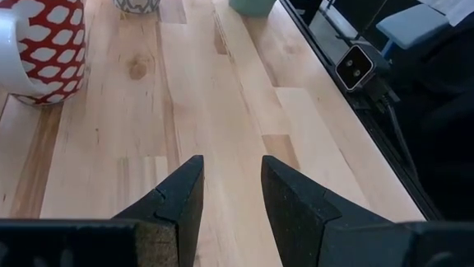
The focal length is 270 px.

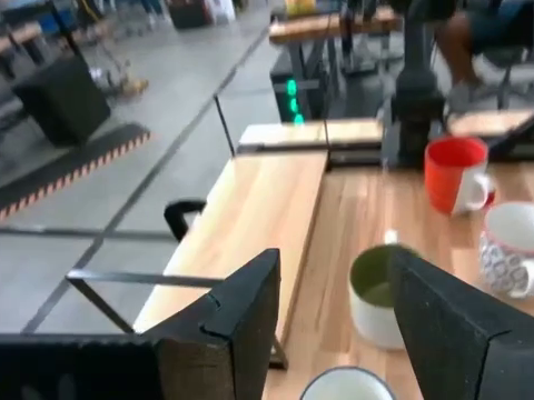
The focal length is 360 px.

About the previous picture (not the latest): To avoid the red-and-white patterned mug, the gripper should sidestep right.
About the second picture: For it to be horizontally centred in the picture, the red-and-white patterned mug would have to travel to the left.
